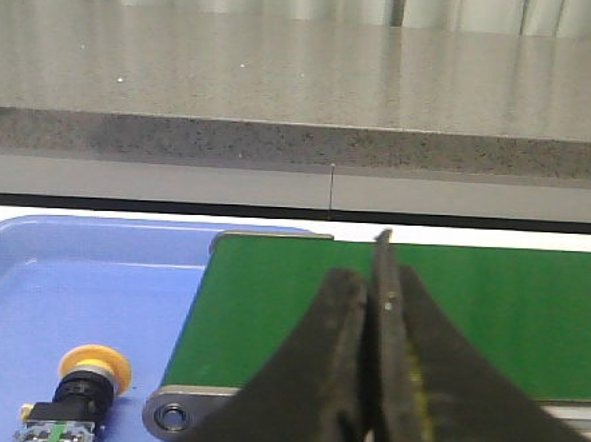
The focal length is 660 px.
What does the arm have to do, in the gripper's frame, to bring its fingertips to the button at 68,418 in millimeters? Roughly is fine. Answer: left 143 mm, down 159 mm, forward 165 mm
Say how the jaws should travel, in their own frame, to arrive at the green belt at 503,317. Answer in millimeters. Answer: right 79 mm, down 139 mm, forward 217 mm
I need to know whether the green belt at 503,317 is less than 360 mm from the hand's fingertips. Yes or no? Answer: yes
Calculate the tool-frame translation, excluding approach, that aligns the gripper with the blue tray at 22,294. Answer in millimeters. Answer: left 238 mm, down 178 mm
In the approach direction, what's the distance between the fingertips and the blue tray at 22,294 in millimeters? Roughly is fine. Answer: 310 mm
